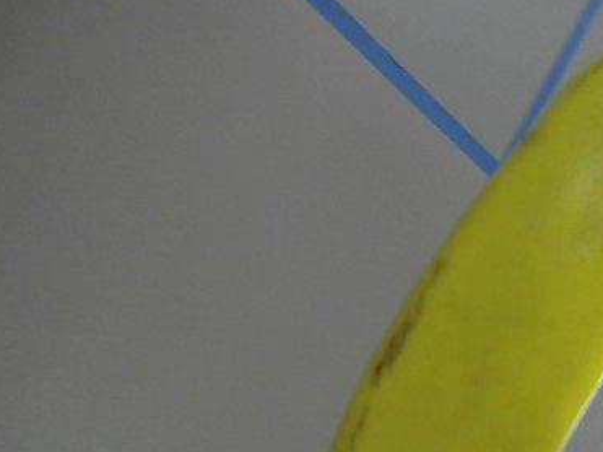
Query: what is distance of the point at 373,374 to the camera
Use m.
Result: 0.116
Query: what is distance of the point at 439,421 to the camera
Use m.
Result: 0.109
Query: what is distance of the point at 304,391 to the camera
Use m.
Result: 0.384
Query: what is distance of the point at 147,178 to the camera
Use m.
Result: 0.314
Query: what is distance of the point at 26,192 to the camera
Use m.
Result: 0.291
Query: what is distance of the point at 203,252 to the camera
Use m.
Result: 0.336
